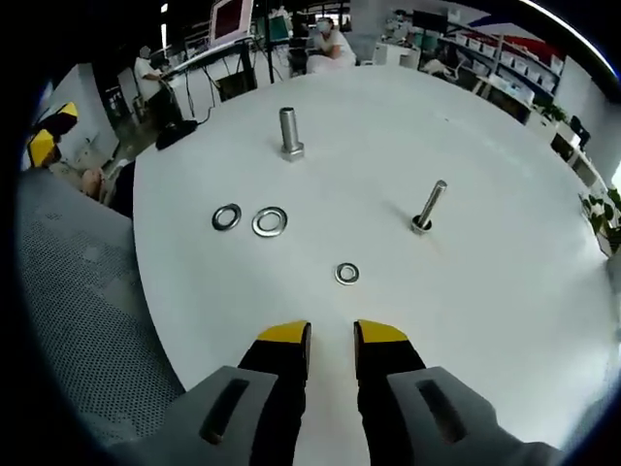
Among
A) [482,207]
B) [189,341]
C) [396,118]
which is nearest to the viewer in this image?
[189,341]

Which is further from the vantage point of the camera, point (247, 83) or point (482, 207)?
point (247, 83)

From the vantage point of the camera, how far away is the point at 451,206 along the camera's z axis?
0.673 feet

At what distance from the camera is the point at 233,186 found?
0.230 m

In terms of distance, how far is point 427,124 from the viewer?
1.054 feet

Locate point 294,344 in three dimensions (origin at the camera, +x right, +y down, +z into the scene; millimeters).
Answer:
(-14, 50, 81)

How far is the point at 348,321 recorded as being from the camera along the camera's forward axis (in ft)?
0.472

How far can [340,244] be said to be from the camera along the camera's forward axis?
7.16 inches

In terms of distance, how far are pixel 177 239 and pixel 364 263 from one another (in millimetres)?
202

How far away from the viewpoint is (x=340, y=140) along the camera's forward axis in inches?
10.95

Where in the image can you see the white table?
(505,290)

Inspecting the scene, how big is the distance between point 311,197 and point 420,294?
0.465ft

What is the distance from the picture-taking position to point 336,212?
20.2 cm

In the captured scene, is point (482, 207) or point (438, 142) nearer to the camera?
point (482, 207)

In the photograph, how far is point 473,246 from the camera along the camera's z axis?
0.175 metres

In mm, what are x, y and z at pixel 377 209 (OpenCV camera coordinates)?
(53, -22, 203)

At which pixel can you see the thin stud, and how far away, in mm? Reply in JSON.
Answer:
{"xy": [428, 207], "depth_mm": 161}

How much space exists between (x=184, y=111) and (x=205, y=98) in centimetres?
23.3

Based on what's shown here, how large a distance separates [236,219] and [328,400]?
0.184 metres
